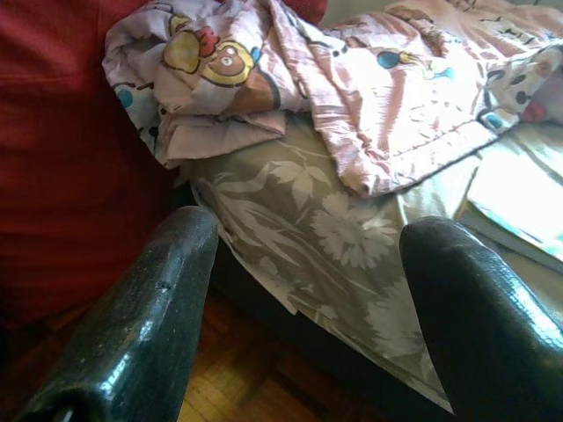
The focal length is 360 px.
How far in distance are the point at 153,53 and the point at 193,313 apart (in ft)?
1.832

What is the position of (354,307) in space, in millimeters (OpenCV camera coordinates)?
(101, 135, 509)

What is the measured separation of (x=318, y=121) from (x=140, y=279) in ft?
1.496

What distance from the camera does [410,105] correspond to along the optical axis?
54.2 cm

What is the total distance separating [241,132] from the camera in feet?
1.659

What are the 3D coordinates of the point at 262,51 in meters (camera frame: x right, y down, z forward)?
(-0.032, -0.236, 0.515)

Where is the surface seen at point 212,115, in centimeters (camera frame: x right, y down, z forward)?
(-10.2, -13.8, 50.3)

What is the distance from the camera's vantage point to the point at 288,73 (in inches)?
20.09

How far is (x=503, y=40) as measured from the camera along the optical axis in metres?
0.917

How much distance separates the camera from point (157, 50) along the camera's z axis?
0.535 m

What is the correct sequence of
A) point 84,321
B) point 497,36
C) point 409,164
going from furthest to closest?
point 497,36, point 409,164, point 84,321

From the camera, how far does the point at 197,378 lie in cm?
68.0

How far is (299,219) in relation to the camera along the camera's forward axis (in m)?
0.495

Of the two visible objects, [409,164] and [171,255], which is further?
[409,164]

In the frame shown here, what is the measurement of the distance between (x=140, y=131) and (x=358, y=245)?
0.373 metres

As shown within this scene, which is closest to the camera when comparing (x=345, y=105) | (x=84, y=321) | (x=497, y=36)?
(x=84, y=321)

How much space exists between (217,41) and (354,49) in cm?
27.1

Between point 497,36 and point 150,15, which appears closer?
point 150,15

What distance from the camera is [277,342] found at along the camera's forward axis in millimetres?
754

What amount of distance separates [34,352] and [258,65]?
28.26 inches

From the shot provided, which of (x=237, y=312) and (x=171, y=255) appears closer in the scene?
(x=171, y=255)

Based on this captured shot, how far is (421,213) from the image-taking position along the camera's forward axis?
0.436m

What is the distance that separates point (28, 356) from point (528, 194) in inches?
36.67
